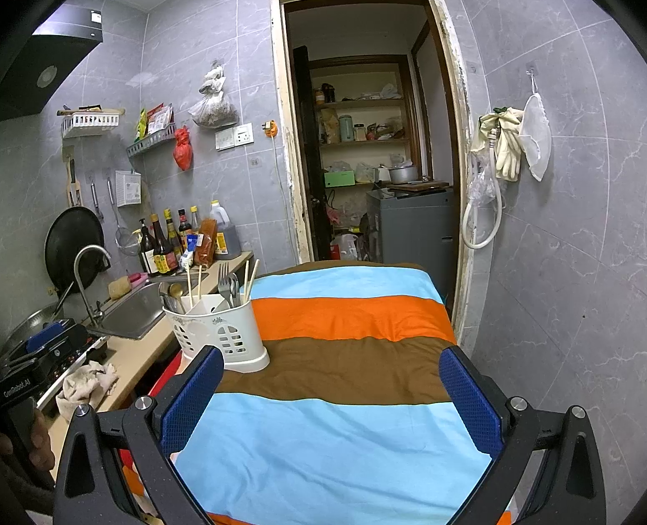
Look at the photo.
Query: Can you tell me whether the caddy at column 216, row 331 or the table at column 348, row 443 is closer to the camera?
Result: The table, I think.
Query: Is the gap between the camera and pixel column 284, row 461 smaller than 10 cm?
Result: no
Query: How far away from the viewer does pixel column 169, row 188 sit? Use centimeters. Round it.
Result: 103 cm or so.
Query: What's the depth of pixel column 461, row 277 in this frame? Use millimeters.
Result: About 1077 mm from the camera.
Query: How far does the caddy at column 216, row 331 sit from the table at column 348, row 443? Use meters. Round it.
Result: Straight line: 0.27 m.
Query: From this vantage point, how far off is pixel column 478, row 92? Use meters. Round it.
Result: Its depth is about 0.73 m.
